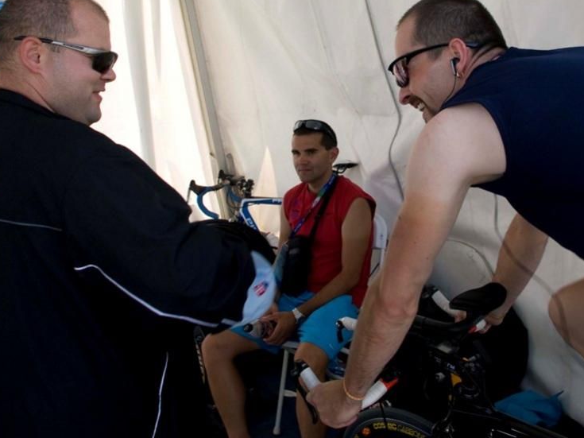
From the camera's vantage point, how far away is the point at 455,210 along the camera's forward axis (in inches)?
39.2

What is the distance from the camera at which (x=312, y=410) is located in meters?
1.32

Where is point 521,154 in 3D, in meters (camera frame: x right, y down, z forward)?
(0.43, -0.12, 0.96)

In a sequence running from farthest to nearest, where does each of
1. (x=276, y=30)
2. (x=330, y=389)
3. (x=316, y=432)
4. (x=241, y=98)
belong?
(x=241, y=98), (x=276, y=30), (x=316, y=432), (x=330, y=389)

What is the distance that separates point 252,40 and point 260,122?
60 centimetres

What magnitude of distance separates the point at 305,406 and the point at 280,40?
226 centimetres

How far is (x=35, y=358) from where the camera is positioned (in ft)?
3.36

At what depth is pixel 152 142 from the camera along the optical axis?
417cm

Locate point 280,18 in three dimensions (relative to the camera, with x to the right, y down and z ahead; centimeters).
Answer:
(-7, -128, 328)

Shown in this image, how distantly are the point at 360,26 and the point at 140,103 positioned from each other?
2.04 metres

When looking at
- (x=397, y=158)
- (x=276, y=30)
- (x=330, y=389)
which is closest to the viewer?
(x=330, y=389)

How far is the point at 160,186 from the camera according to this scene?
3.46ft

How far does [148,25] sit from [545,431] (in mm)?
3738

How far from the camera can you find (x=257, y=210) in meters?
4.37

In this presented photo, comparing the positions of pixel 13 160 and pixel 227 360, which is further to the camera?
pixel 227 360

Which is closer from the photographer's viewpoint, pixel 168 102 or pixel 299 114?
pixel 299 114

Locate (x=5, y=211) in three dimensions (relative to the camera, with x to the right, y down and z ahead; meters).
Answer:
(-0.54, -0.01, 0.99)

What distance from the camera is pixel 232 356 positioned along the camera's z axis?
2553mm

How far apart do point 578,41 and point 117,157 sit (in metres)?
1.62

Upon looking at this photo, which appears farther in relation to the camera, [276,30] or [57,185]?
[276,30]

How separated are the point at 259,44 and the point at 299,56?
47cm

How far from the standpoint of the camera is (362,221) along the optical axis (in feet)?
8.33

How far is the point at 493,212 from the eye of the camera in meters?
2.37
